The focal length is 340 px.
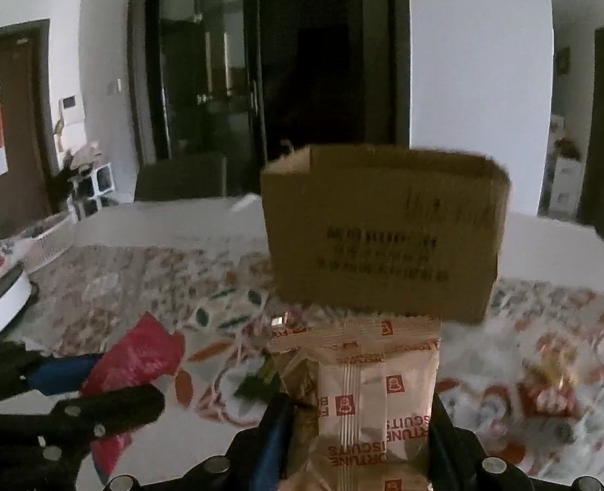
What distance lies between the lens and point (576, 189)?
256.6 centimetres

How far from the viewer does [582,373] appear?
8.46 inches

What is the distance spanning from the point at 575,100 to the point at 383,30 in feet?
9.347

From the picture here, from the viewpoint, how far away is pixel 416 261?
29.6 cm

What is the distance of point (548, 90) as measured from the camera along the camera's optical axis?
1006 mm

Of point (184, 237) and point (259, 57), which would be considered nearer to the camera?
point (184, 237)

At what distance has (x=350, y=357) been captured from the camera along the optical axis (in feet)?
0.326

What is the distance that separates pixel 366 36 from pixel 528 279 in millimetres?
1430

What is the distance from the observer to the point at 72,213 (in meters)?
1.934

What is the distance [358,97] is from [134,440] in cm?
161.4

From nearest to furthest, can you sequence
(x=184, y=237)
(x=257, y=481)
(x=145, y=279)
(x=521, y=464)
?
(x=257, y=481) < (x=521, y=464) < (x=145, y=279) < (x=184, y=237)

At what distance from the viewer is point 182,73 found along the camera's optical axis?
1696 mm

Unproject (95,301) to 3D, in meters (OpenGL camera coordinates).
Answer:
(-0.320, -0.067, -0.445)

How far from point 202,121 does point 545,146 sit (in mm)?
1706

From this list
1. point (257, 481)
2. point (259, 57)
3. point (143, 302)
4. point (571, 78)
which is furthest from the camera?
point (571, 78)

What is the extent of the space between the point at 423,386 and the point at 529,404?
183 mm

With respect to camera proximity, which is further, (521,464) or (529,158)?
(529,158)

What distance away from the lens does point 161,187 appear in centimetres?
96.2

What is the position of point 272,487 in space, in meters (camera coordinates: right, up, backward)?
(-0.010, -0.061, -0.070)

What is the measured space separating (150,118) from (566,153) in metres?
3.687

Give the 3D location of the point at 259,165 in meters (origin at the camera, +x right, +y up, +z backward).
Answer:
(-0.230, 0.426, -1.760)

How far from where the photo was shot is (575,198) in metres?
2.605
